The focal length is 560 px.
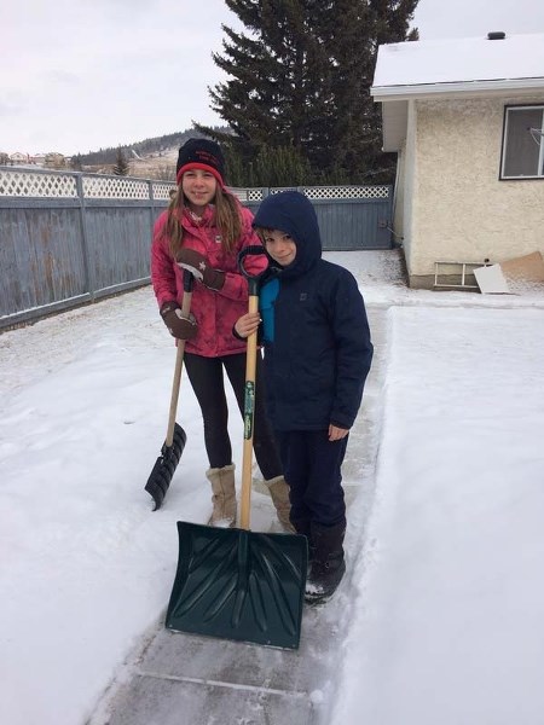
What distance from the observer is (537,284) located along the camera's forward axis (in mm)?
8469

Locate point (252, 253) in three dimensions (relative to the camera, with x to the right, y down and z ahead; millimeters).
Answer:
(-77, -424, 2164)

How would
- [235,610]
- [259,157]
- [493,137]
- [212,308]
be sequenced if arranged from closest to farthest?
[235,610] < [212,308] < [493,137] < [259,157]

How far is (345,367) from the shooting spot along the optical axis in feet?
6.69

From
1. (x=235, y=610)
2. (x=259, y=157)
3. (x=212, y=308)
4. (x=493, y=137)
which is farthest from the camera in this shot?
(x=259, y=157)

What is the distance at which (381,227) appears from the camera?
15.4 metres

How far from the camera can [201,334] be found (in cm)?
253

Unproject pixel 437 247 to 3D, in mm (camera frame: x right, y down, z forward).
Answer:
(2641, -1848, 8930)

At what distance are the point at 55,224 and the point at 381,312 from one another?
4617mm

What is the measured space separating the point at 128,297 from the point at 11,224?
2.70m

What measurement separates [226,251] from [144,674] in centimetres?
167

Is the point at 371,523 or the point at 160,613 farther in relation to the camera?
the point at 371,523

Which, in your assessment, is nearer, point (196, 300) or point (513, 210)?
point (196, 300)

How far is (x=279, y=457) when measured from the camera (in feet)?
8.27

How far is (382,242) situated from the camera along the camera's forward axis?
1549 cm

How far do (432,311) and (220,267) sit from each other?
5.54m

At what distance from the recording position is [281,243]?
2.04 m

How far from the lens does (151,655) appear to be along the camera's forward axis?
199 cm

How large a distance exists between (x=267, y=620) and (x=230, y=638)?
0.15 m

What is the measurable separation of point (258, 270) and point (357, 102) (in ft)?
71.3

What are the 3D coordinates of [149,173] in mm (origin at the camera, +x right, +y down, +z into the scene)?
(-10611, -16361, 48250)

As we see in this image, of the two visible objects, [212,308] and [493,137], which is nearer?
[212,308]

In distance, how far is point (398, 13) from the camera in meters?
24.2
